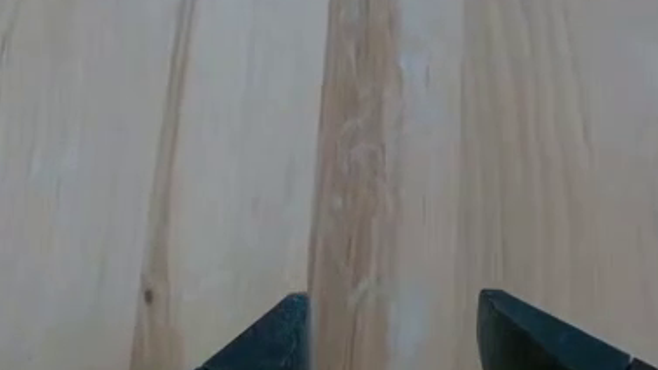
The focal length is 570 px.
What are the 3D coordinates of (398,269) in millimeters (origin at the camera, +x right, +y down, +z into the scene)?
(23, 28, 185)

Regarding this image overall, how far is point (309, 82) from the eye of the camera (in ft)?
0.64

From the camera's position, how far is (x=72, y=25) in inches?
7.22

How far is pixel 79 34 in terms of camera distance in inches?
7.21

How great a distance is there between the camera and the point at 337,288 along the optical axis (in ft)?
0.59

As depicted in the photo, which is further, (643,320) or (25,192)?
(643,320)

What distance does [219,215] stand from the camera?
7.03 inches

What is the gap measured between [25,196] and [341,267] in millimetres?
98

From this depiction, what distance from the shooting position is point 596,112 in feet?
0.70

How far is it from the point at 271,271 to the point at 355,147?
1.97 inches

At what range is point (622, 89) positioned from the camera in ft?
0.71

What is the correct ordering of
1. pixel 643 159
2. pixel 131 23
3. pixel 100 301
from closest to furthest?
pixel 100 301
pixel 131 23
pixel 643 159

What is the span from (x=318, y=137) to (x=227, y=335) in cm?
7.0

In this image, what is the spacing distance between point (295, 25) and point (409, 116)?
1.97 inches

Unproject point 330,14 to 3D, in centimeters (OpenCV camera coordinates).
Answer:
(0.1, -5.9, 20.1)

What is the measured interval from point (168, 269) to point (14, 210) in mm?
48

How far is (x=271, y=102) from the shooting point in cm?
19.0

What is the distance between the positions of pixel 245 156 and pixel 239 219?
0.02 meters

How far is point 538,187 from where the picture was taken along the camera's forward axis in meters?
0.20

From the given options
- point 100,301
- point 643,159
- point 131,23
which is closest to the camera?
point 100,301

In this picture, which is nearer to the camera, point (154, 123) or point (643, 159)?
point (154, 123)

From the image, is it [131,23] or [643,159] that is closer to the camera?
[131,23]

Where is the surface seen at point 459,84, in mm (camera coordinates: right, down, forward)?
(47, -36, 204)
